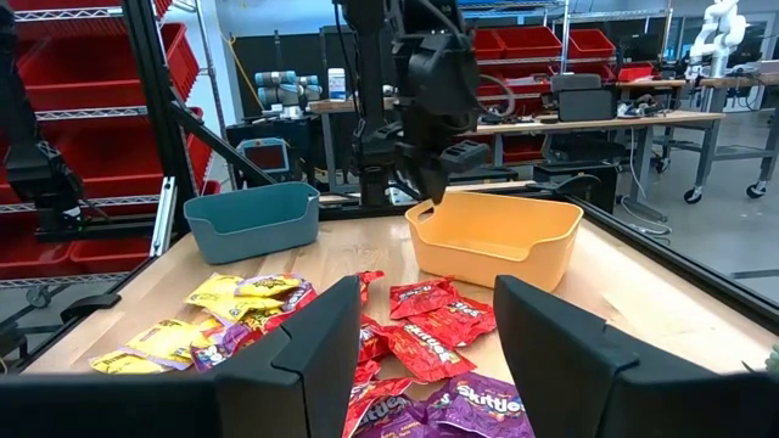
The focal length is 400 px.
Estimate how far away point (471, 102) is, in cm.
44.2
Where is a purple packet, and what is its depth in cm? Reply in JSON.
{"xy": [477, 405], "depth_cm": 28.7}
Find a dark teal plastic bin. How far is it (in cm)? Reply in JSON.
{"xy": [261, 208], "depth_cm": 69.9}
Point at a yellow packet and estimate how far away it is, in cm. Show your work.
Position in the image: (117, 363)
Edges: (90, 363), (155, 363)
Size in the image = 155 − 90 = 65 px
Real size ≈ 5.8 cm
Depth = focal length × real size / size in the image = 400 × 5.8 / 65 = 35.7 cm
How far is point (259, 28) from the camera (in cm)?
319.0
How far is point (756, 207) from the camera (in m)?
2.850
